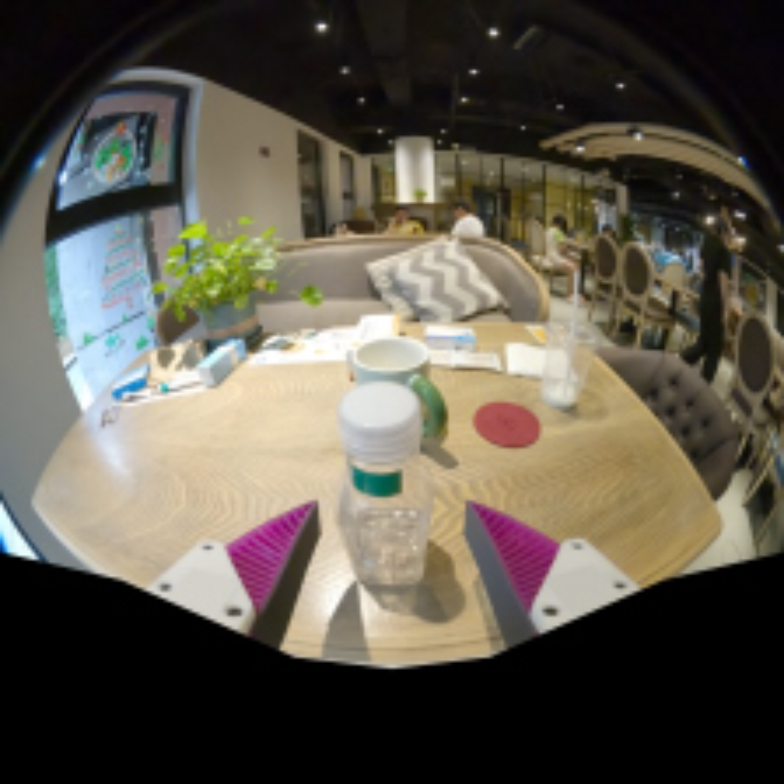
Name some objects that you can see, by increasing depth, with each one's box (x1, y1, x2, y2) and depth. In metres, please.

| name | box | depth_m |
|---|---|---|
| clear plastic bottle | [340, 382, 434, 584] | 0.153 |
| clear drinking glass | [542, 322, 595, 410] | 0.338 |
| red round coaster | [472, 402, 539, 448] | 0.369 |
| white mug | [346, 336, 448, 438] | 0.377 |
| green potted plant | [154, 217, 322, 346] | 0.480 |
| blue tissue pack | [196, 340, 245, 388] | 0.502 |
| wooden chair | [154, 308, 200, 346] | 1.119 |
| chevron pillow | [388, 242, 508, 322] | 1.229 |
| chevron pillow | [364, 238, 444, 322] | 1.382 |
| gray sofa | [259, 234, 550, 332] | 1.446 |
| wooden chair | [612, 242, 676, 346] | 1.705 |
| wooden chair | [588, 234, 620, 326] | 2.106 |
| wooden chair | [525, 217, 546, 273] | 3.242 |

